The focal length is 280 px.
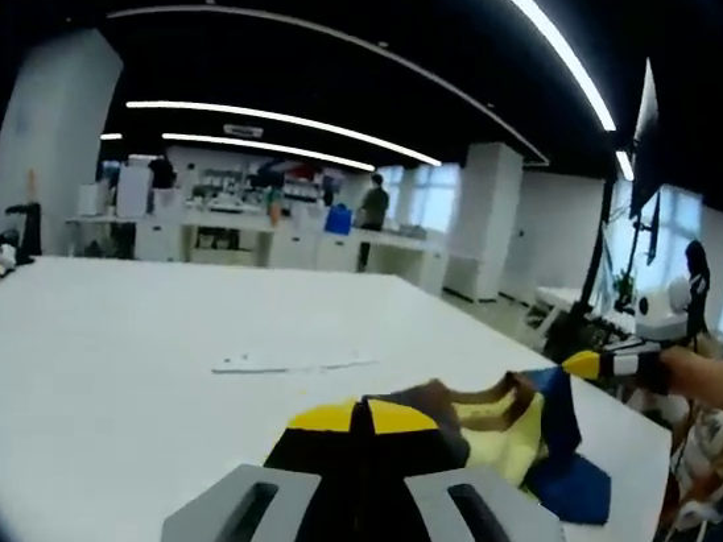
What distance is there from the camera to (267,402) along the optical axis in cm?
32.1

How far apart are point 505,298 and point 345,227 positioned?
3.224 metres

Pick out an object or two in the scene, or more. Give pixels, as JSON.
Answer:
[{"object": "blue sleeve", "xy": [566, 480]}]

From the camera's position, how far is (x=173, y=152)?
4.314 metres

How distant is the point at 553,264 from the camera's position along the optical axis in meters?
3.554

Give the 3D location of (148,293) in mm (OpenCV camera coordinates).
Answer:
(-517, 48, 533)

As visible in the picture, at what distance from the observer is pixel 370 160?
580.6 centimetres

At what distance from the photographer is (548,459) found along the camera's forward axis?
0.210 m

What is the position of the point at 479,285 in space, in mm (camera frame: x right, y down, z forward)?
(1743, 202, 3875)

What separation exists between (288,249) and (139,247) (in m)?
1.306

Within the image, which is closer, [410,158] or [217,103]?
[217,103]

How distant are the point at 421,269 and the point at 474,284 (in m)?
1.316

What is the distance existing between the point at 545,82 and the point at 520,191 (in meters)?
2.440

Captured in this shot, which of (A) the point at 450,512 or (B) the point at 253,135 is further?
(B) the point at 253,135

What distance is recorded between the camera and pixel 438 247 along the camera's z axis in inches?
127.18

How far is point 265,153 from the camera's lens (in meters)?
5.135

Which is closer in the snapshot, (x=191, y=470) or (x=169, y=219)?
(x=191, y=470)

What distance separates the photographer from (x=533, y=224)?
391.4cm
